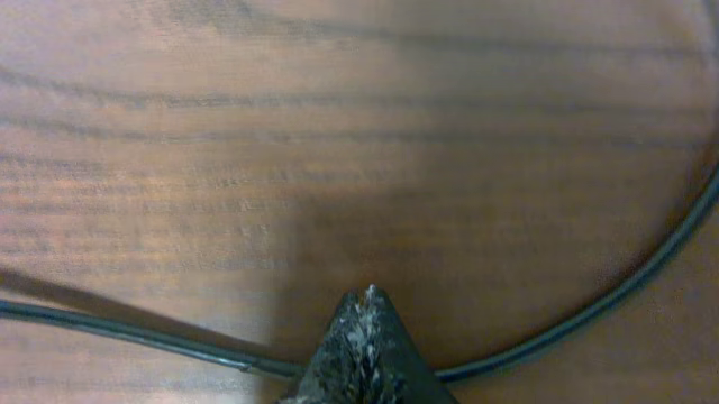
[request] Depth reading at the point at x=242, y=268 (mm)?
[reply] 106 millimetres
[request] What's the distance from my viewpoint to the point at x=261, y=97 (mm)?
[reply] 114 millimetres
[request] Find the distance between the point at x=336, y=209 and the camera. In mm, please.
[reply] 108 millimetres
